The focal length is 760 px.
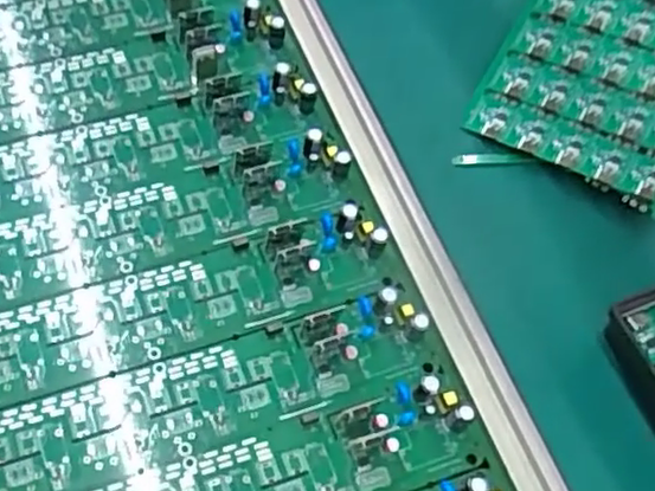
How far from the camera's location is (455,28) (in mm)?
489

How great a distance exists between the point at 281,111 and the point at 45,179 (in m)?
0.143

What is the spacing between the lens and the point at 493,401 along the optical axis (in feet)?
1.259

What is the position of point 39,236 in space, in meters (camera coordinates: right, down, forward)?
(-0.153, -0.005, 0.390)

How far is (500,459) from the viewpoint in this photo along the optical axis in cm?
37.5

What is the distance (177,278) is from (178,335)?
1.27 inches

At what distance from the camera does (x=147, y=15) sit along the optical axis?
482mm

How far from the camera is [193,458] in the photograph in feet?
1.142

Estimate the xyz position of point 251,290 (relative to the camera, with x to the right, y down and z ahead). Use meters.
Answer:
(-0.040, 0.024, 0.399)

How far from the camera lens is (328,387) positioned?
376mm

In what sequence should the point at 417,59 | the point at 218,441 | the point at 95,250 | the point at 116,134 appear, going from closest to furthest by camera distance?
1. the point at 218,441
2. the point at 95,250
3. the point at 116,134
4. the point at 417,59

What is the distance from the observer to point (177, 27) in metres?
0.475

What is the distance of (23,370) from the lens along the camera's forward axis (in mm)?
353

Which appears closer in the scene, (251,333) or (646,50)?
(251,333)

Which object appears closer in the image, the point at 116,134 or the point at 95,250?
the point at 95,250

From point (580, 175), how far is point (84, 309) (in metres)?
0.273

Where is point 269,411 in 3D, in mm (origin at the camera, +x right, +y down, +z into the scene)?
(-28, 80, 365)

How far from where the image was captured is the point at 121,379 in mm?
361

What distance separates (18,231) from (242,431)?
0.525 ft

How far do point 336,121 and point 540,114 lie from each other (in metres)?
0.114

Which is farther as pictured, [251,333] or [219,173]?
[219,173]

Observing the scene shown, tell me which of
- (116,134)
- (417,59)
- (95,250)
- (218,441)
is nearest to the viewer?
(218,441)

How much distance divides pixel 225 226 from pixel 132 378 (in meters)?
0.099
